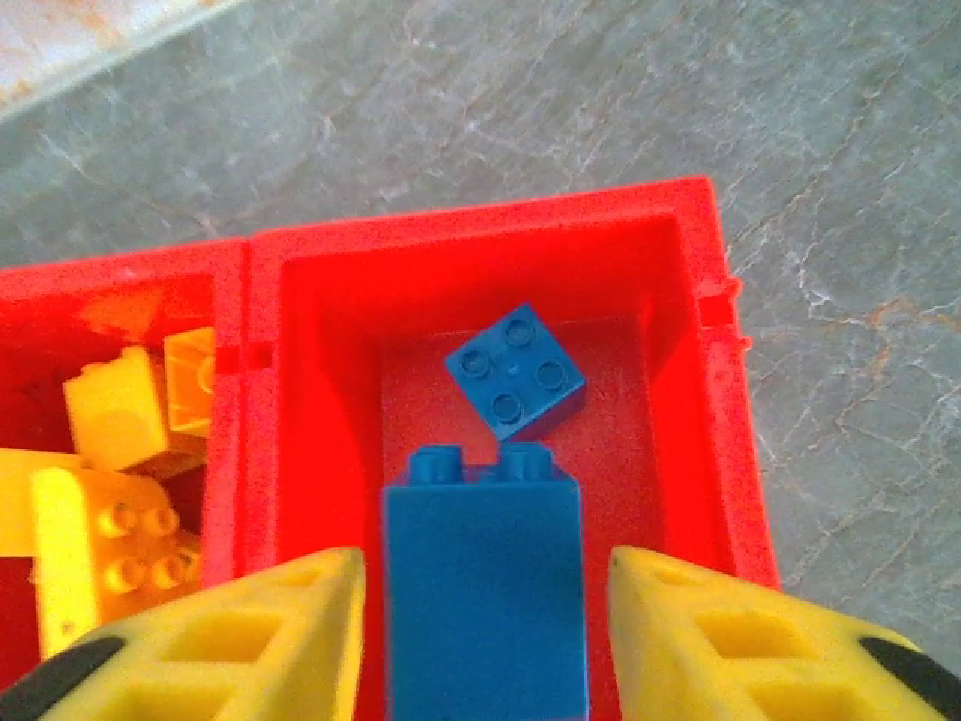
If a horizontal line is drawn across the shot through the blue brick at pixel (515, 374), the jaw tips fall below it.
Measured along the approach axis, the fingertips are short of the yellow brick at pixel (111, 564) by 5.2 cm.
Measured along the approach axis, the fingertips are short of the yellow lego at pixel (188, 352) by 10.4 cm.
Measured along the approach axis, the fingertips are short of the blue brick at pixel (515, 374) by 8.6 cm.
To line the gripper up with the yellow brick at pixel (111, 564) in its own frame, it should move 10.5 cm left and 5.1 cm down.
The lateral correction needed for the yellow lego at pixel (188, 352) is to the left.
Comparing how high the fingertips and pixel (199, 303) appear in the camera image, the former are lower.
